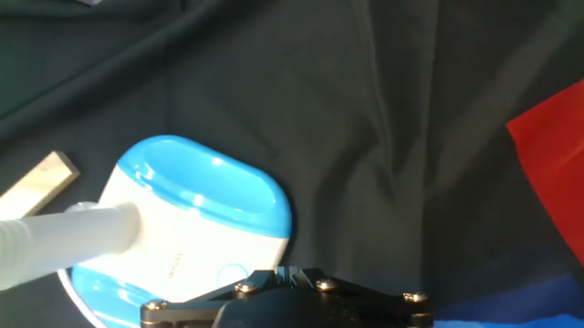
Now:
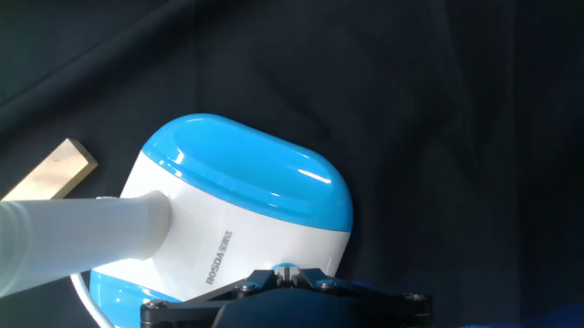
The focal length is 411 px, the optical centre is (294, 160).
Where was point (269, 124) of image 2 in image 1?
[227, 145]
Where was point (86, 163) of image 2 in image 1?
[69, 173]
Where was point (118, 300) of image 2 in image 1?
[95, 288]
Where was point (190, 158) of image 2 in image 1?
[158, 175]
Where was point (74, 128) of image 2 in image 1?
[59, 142]
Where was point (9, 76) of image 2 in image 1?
[3, 94]
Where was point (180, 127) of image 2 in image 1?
[150, 147]
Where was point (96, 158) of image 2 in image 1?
[78, 169]
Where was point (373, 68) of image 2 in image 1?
[315, 103]
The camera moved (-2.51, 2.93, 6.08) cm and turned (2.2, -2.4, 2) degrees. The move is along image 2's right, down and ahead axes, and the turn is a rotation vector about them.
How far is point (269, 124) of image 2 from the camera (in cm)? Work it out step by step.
In image 1: (227, 145)
Lens distortion: small
Without the rotation = (227, 145) rotated by (-2.2, 2.4, -2) degrees = (244, 163)
Parallax in y = 163 - 124 = 39 px
Pixels from centre = 163 - 160 = 3 px
Depth = (focal length * move down - pixels from centre * move ahead) / parallax = (411 * 2.93 - 3 * 6.08) / 39 = (1204.23 - 18.24) / 39 = 1185.99 / 39 = 30.4 cm
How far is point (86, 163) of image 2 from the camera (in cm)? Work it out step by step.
In image 1: (69, 173)
Lens distortion: small
Without the rotation = (69, 173) rotated by (-2.2, 2.4, -2) degrees = (91, 196)
Parallax in y = 196 - 163 = 33 px
Pixels from centre = 196 - 160 = 36 px
Depth = (focal length * move down - pixels from centre * move ahead) / parallax = (411 * 2.93 - 36 * 6.08) / 33 = (1204.23 - 218.88) / 33 = 985.35 / 33 = 29.9 cm
